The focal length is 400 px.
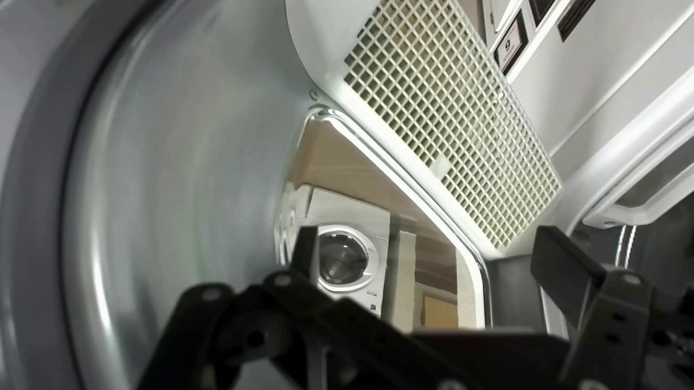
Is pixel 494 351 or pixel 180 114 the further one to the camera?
pixel 180 114

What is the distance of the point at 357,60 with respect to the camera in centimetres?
29.6

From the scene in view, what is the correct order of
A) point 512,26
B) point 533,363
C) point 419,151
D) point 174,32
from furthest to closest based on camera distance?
point 512,26, point 419,151, point 174,32, point 533,363

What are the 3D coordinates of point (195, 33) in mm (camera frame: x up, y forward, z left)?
(83, 203, 79)

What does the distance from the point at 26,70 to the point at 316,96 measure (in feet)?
0.580

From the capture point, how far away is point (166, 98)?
0.628 feet

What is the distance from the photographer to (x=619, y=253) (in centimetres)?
61.7

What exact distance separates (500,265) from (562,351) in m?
0.403

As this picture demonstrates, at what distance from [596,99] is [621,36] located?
8.5 centimetres

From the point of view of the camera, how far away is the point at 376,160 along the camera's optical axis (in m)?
0.345

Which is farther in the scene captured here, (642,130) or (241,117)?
(642,130)

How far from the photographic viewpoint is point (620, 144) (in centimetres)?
46.4

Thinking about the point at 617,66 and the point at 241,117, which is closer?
the point at 241,117

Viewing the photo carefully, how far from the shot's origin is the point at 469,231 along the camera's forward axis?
42.8 centimetres

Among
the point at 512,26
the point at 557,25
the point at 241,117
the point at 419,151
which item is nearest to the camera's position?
the point at 241,117

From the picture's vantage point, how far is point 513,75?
0.810m

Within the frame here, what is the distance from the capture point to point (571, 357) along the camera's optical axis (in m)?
0.077

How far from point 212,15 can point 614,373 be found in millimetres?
226

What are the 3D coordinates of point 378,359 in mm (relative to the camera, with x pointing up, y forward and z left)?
(-32, 79, -6)

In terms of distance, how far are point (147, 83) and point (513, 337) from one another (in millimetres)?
175

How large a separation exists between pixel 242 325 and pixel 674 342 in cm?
12.1

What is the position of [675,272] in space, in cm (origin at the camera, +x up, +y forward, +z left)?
(-12.0, 62.6, -51.1)

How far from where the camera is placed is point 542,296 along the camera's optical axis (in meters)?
0.491
